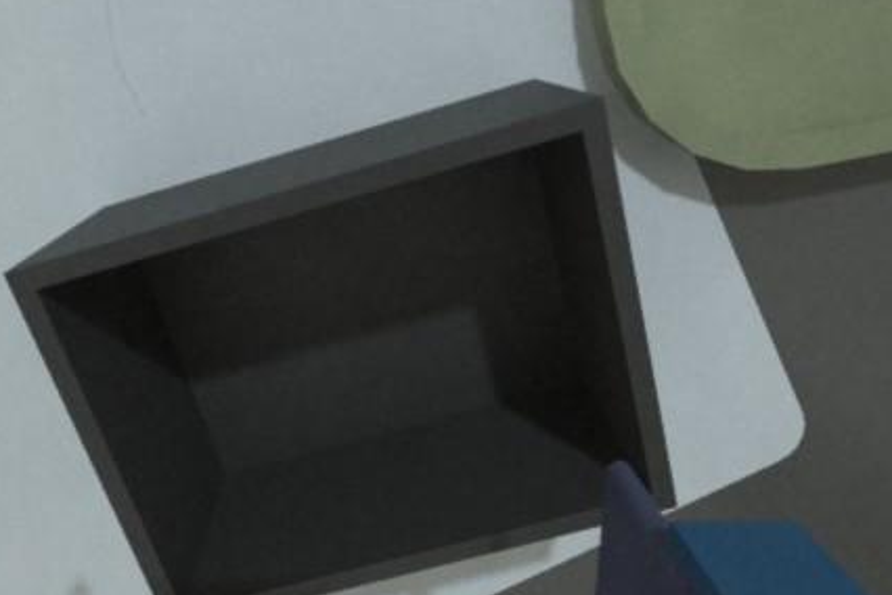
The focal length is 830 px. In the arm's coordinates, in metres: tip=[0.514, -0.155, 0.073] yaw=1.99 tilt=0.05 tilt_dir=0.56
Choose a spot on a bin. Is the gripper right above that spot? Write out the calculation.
Bin: pixel (359, 353)
Where the gripper would land: (317, 314)
Gap right in the picture ~ 0.011 m
Gap up in the picture ~ -0.010 m
Picture right, in the arm's axes = (cos(yaw), sin(yaw)) = (cos(1.99), sin(1.99)) = (-0.407, 0.913)
Picture up, in the arm's axes = (-sin(yaw), cos(yaw)) = (-0.913, -0.407)
Move = gap right * picture right + gap up * picture up = 0.011 * (-0.407, 0.913) + (-0.010) * (-0.913, -0.407) = (0.005, 0.014) m
New position = tip + move = (0.514, -0.155) + (0.005, 0.014) = (0.519, -0.141) m
Length of the move = sqrt(0.005**2 + 0.014**2) = 0.015 m
Lined up (within 0.02 m)? 0.015 < 0.02, so yes
